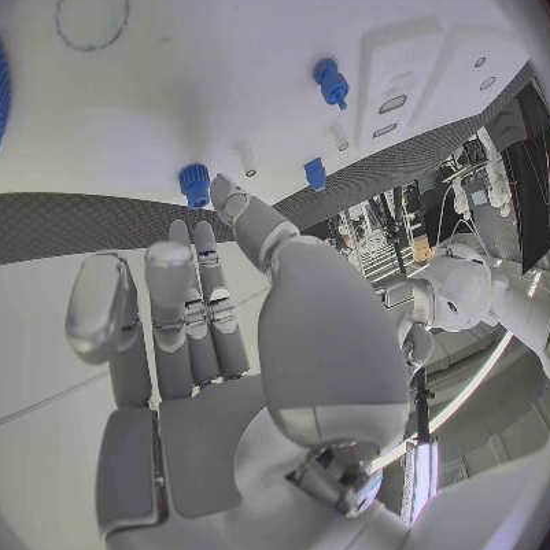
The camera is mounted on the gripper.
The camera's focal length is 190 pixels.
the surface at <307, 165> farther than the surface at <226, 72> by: 112 mm
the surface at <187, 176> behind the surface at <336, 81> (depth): 37 mm
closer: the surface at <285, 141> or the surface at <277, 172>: the surface at <285, 141>
